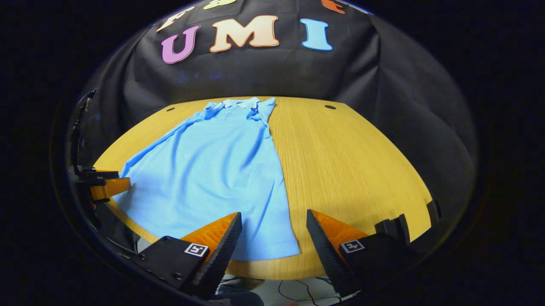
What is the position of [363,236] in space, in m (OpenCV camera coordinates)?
(0.073, 0.073, 0.072)

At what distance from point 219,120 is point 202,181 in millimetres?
255

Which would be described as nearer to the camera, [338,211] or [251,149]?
[338,211]

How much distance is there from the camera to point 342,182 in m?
0.20

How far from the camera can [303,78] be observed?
1.916 ft

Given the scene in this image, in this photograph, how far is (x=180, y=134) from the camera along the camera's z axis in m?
0.30

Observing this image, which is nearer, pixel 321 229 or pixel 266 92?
pixel 321 229

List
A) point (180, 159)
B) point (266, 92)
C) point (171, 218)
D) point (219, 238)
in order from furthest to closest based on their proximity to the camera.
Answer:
point (266, 92)
point (180, 159)
point (171, 218)
point (219, 238)

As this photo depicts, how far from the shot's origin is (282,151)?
10.44 inches

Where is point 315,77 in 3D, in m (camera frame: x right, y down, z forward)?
(0.221, -0.474, 0.576)

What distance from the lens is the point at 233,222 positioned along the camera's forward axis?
116mm

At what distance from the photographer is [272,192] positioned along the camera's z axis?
0.611ft

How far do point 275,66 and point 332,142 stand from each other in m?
0.55

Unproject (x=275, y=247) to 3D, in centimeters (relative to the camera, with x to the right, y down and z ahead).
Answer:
(0.3, 11.8, 12.2)

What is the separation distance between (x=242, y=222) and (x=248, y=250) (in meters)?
0.04

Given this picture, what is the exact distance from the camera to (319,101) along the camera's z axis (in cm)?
61.1

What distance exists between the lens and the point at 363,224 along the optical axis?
13.8 cm

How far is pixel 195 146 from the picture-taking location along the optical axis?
0.26m

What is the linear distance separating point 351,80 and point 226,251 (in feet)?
2.98

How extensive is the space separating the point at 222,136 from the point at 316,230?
0.938ft

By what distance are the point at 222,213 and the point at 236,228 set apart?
2.00 inches

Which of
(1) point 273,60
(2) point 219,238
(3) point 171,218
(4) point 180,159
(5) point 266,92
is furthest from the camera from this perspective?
(5) point 266,92

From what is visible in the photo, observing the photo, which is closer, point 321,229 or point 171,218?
point 321,229
